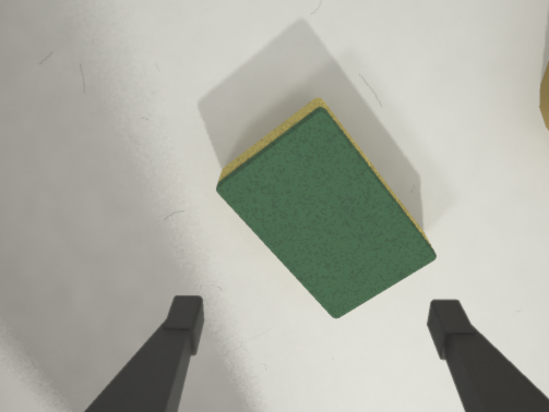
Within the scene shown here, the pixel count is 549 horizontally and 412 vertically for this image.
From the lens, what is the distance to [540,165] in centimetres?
24.6

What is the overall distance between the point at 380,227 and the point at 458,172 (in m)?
0.054

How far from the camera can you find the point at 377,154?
24.5 cm

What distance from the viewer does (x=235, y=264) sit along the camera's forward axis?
10.88 inches

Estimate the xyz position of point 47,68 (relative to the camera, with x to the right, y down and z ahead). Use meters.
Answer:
(-0.110, -0.067, 0.229)

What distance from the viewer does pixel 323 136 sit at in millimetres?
215

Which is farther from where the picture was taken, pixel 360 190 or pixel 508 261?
pixel 508 261

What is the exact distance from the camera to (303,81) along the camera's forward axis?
229 millimetres

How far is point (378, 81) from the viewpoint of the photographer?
228 mm

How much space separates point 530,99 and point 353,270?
0.122 meters

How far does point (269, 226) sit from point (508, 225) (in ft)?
0.438

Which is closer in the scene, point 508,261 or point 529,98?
point 529,98

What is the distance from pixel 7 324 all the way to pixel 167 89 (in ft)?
0.601

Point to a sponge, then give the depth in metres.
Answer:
(324,210), 0.232 metres

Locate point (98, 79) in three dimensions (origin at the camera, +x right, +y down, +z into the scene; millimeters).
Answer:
(-86, -62, 231)

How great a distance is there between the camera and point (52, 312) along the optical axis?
29.4 centimetres

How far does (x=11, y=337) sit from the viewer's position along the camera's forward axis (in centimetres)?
30.4
